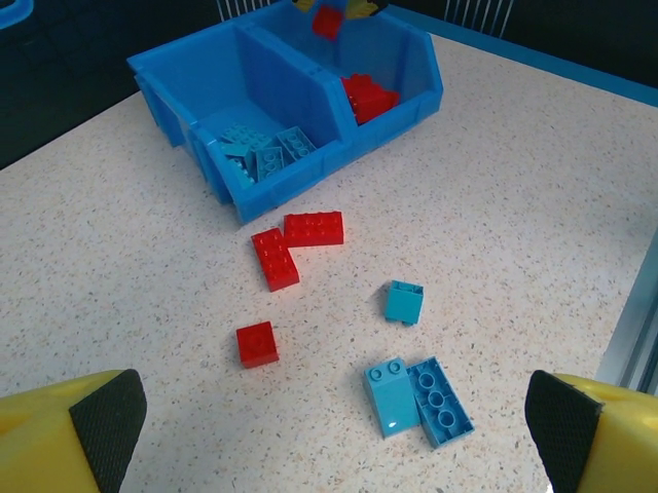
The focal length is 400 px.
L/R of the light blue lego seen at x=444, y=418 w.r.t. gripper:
right
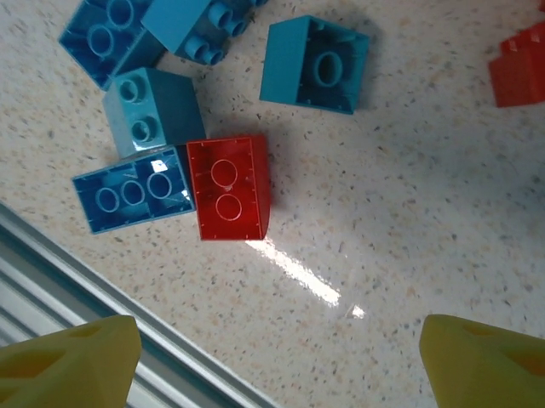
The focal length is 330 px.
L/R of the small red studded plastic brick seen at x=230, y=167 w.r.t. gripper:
left
